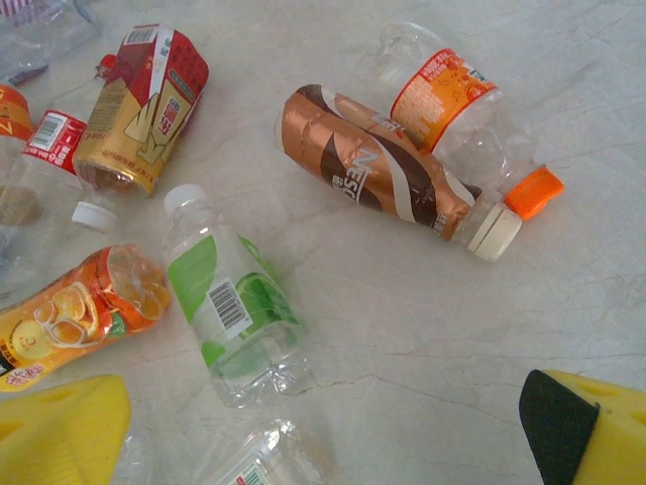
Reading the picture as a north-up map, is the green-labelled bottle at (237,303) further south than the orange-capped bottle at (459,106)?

yes

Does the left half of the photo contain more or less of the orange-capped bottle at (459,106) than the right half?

less

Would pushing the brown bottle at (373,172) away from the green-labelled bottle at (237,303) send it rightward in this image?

yes

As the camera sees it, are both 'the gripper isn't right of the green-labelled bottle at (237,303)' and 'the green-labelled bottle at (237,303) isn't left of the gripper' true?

no

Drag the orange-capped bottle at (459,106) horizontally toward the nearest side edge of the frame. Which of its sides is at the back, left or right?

left

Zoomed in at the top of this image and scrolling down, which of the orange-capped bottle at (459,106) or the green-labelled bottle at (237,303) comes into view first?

the orange-capped bottle

